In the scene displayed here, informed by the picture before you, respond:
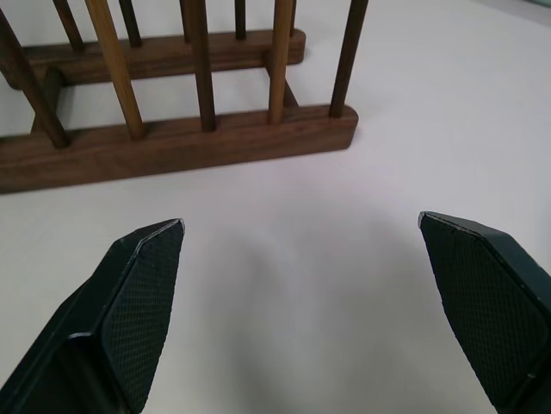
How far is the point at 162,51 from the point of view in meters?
0.242

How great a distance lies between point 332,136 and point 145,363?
162mm

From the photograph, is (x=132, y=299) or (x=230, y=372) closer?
(x=132, y=299)

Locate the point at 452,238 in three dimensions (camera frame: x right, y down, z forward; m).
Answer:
(0.045, 0.008, 0.084)

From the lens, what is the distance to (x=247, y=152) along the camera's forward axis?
0.633 feet

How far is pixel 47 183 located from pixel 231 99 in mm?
127

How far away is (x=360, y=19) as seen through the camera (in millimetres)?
162

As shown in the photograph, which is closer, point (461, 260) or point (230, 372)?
point (461, 260)

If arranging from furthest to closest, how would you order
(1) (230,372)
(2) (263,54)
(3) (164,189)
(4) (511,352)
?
1. (2) (263,54)
2. (3) (164,189)
3. (1) (230,372)
4. (4) (511,352)

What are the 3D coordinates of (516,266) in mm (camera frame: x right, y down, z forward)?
(48, 12, 66)

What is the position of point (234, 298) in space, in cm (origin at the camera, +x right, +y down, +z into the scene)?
(-1.5, 3.9, 14.3)

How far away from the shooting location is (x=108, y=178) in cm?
18.5

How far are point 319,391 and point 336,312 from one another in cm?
3.1

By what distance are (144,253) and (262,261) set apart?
87mm

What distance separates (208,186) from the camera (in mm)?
186

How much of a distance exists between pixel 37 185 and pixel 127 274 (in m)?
0.149

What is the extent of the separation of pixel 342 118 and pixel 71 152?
0.484 ft

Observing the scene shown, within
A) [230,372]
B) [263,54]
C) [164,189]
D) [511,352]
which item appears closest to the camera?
[511,352]

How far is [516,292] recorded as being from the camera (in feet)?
0.205

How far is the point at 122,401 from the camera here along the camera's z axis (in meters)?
0.063

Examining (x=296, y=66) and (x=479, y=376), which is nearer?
(x=479, y=376)

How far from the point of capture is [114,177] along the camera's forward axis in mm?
185

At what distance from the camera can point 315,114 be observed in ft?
0.653
